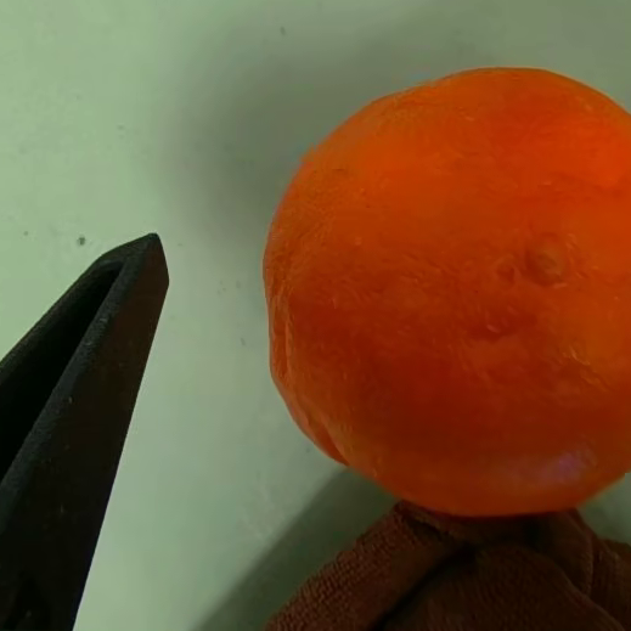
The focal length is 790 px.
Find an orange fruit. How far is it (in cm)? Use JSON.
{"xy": [491, 255], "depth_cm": 10.1}
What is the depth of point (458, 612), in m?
0.134
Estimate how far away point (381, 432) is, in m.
0.108
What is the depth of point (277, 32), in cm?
17.0
